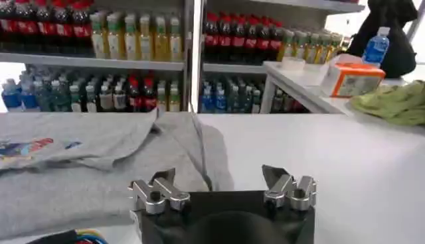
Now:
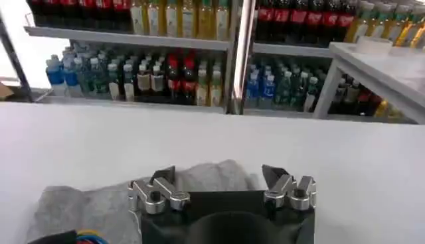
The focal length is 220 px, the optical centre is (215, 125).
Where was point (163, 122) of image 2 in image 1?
[132, 121]
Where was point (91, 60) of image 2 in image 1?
[52, 82]
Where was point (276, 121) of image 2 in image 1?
[212, 116]
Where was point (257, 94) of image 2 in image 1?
[211, 107]
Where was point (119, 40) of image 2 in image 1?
[81, 64]
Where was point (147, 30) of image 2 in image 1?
[107, 54]
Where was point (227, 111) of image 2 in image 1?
hidden
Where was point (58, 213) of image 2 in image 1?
[70, 171]
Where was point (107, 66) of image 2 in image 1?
[68, 88]
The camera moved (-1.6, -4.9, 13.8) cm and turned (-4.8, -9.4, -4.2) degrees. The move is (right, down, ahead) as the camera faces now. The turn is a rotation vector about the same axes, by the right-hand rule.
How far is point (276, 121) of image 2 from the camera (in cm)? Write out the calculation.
In image 1: (212, 116)
Lens distortion: small
With the camera's turn undone = (212, 116) rotated by (4.8, 9.4, 4.2) degrees = (250, 98)
Shift in x = 250 - 276 = -26 px
Pixels from centre = 250 - 215 = 35 px
Depth = (focal length · move right - pixels from centre · move ahead) / shift = (220 · (-1.6) - 35 · 13.8) / (-26) = (-352 - 483) / (-26) = -835 / (-26) = 32.1 cm
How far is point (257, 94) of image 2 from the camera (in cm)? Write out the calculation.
In image 1: (211, 107)
Lens distortion: small
With the camera's turn undone = (211, 107) rotated by (4.8, 9.4, 4.2) degrees = (250, 89)
Shift in x = 250 - 257 = -7 px, too small to triangulate
Depth ≈ 110.7 cm
